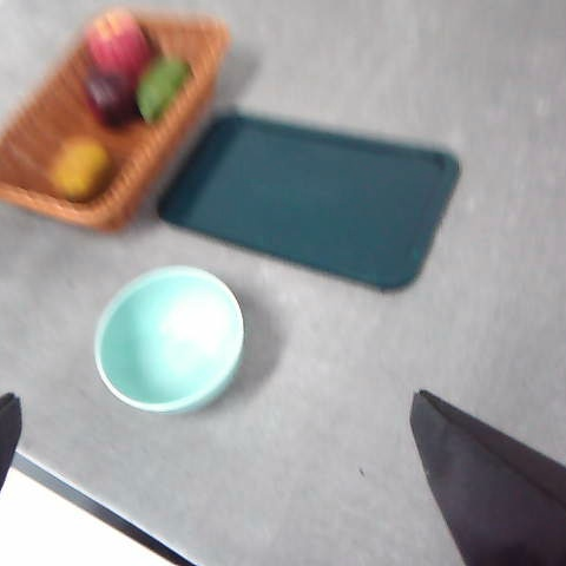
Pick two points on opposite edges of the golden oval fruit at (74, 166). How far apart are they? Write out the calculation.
Real size ≈ 5.9 cm
Opposite edges: (58, 155), (104, 186)
Size in the image = √((104 − 58)² + (186 − 155)²) = 55 px
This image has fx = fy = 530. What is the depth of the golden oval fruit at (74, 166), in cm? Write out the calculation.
Depth = focal length × real size ÷ size in the image = 530 × 5.9 ÷ 55 = 56.9 cm
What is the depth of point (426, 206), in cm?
48.4
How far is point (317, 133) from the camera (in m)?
0.56
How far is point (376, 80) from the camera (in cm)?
59.2
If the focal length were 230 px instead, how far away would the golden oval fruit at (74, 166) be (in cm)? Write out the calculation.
Depth = focal length × real size ÷ size in the image = 230 × 5.9 ÷ 55 = 24.7 cm
